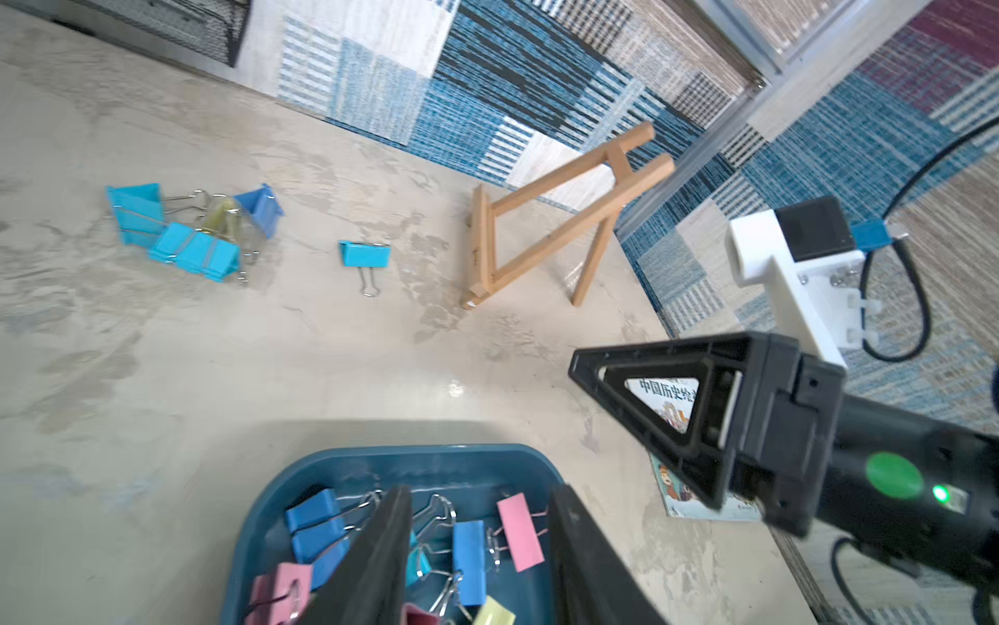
Input: what sideways move puts the gripper in line with the single light blue clip @ <364, 253>? (in inches) Return JSON. Positive means right.
Output: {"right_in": -5.2}
Input: In this picture, how far from the camera is the single light blue clip @ <364, 253>? (in inches) Return JSON.
Output: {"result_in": 15.3}
